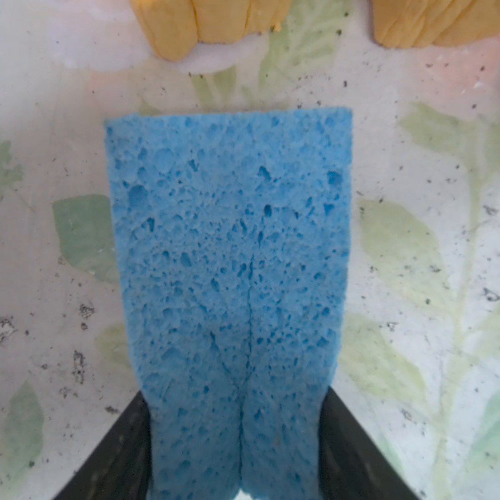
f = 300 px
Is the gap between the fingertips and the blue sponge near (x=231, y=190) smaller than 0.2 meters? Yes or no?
Yes.
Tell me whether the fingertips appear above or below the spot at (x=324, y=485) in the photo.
Above.
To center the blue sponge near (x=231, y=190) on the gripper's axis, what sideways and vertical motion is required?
Left: 0.001 meters / up: 0.063 meters.
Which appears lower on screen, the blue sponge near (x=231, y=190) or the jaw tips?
The jaw tips.
